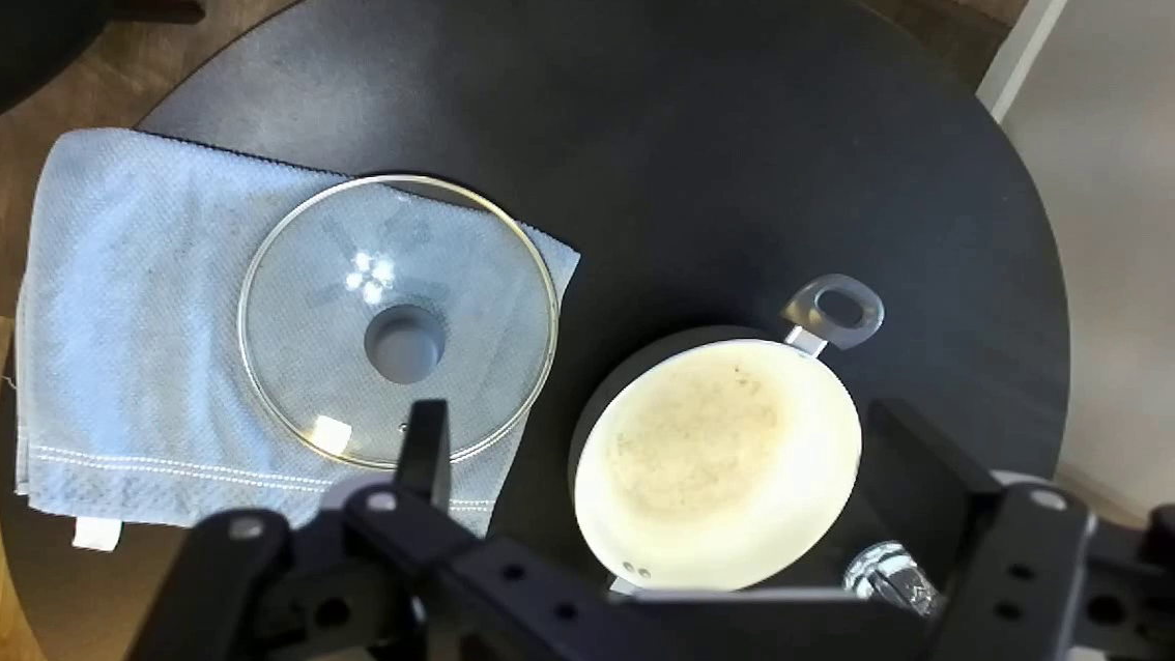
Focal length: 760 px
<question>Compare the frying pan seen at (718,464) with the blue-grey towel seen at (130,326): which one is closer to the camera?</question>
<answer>the blue-grey towel</answer>
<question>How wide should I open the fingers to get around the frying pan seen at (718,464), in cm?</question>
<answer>26.5 cm</answer>
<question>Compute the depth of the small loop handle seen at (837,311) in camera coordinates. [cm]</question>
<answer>67.3 cm</answer>
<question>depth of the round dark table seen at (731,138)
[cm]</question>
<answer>62.9 cm</answer>
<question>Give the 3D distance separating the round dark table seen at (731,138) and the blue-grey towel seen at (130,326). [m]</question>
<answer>0.513 m</answer>
